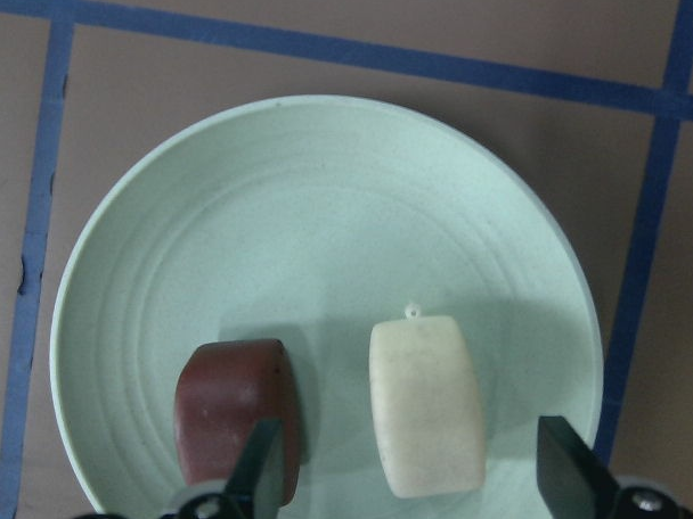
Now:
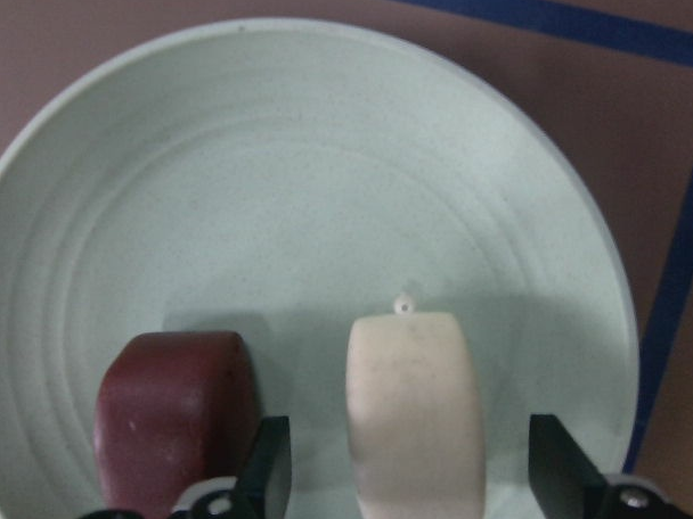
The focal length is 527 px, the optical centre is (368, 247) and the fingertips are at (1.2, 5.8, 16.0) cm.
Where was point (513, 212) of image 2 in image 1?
[496, 233]
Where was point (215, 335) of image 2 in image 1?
[262, 342]
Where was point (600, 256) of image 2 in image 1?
[565, 264]
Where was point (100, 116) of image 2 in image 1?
[170, 174]
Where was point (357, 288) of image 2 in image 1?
[374, 300]
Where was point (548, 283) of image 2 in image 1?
[529, 289]
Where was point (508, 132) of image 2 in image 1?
[487, 171]
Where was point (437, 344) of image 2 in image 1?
[441, 344]
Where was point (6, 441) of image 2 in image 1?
[95, 437]
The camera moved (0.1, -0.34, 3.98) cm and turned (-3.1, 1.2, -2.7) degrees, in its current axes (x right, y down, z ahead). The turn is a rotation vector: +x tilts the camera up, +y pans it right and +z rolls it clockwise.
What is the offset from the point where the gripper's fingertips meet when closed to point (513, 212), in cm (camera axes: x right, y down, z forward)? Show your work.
Match in image 1: (496, 233)
Lens distortion: small
With the camera's turn undone = (496, 233) rotated by (3.1, -1.2, 2.7) degrees = (486, 210)
Parallax in x = 486 − 513 = -27 px
Pixels from centre = 486 − 368 = 118 px
Depth = (focal length × move right − pixels from centre × move ahead) / parallax = (527 × 0.1 − 118 × 3.98) / (-27) = (52.7 − 469.64) / (-27) = -416.94 / (-27) = 15.4 cm
Right of the camera = (x − centre x) × depth / focal length = (513 − 368) × 15.4 / 527 = 4.2 cm
Down from the camera = (y − centre y) × depth / focal length = (212 − 247) × 15.4 / 527 = -1.0 cm
Offset = (right, down, depth) − fingertips = (4.2, -1.0, 15.4) − (1.2, 5.8, 16.0) = (3.0, -6.8, -0.6) cm
Would the fingertips close on that exact spot? no
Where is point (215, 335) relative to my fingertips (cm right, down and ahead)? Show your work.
Match in image 1: (262, 342)
Lens distortion: small
With the camera's turn undone = (262, 342) rotated by (3.1, -1.2, 2.7) degrees = (248, 308)
Parallax in x = 248 − 215 = 33 px
Pixels from centre = 248 − 368 = -120 px
Depth = (focal length × move right − pixels from centre × move ahead) / parallax = (527 × 0.1 − (-120) × 3.98) / 33 = (52.7 − (-477.6)) / 33 = 530.3 / 33 = 16.1 cm
Right of the camera = (x − centre x) × depth / focal length = (215 − 368) × 16.1 / 527 = -4.7 cm
Down from the camera = (y − centre y) × depth / focal length = (335 − 247) × 16.1 / 527 = 2.7 cm
Offset = (right, down, depth) − fingertips = (-4.7, 2.7, 16.1) − (1.2, 5.8, 16.0) = (-5.9, -3.1, 0.1) cm
Would the fingertips close on that exact spot? no
